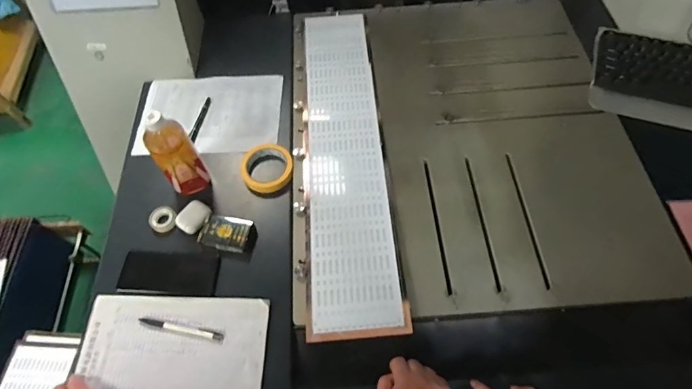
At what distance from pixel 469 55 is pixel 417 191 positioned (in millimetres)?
357

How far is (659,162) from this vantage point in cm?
77.2

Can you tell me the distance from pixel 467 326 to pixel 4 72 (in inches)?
91.52

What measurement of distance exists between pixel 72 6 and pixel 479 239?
3.138 ft

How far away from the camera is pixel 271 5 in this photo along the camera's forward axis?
3.406 feet

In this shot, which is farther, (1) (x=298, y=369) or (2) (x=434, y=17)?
(2) (x=434, y=17)

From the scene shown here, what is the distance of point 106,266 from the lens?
0.708 metres

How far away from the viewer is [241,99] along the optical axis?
0.889 metres

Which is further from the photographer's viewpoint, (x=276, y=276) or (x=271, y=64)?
(x=271, y=64)

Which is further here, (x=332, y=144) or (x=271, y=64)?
(x=271, y=64)

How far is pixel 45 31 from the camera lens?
87.8 cm

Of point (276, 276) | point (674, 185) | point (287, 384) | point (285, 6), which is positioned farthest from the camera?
point (285, 6)

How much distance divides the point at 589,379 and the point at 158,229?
2.443 ft

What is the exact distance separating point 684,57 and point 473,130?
1.215 feet

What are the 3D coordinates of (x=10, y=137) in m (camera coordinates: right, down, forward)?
(-1.586, -0.271, 1.937)

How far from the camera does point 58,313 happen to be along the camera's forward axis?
1368 millimetres

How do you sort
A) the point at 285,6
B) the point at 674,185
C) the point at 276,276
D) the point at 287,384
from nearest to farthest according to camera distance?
the point at 287,384, the point at 276,276, the point at 674,185, the point at 285,6

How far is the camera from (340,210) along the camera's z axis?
730mm

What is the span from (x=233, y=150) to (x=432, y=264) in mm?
449

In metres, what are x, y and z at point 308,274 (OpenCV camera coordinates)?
(-0.062, 0.132, 0.672)

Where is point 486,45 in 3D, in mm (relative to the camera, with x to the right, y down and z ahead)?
(310, -329, 902)

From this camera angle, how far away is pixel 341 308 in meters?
0.642

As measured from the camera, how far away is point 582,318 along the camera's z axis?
0.649 m
